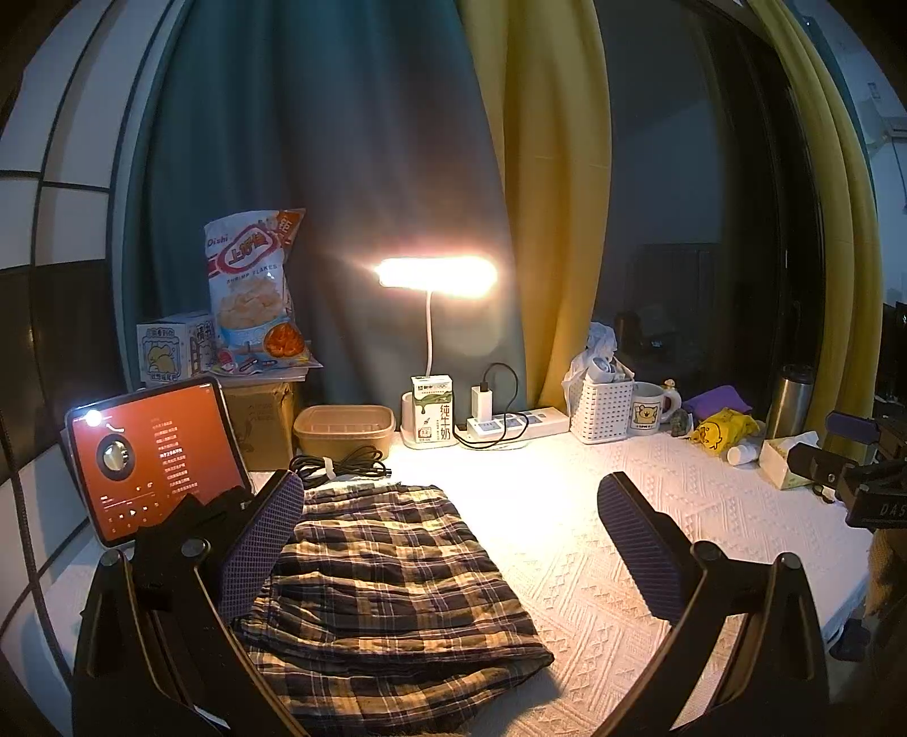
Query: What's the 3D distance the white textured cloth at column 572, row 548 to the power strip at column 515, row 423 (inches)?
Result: 11.8 in
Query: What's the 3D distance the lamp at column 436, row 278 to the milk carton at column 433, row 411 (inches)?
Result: 8.6 in
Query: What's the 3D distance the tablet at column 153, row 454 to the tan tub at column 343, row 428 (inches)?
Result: 11.6 in
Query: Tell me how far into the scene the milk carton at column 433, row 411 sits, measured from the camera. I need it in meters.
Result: 0.574 m
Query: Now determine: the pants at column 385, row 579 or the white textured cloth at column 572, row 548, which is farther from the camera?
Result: the white textured cloth
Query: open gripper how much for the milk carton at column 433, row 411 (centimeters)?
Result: 6.5 cm
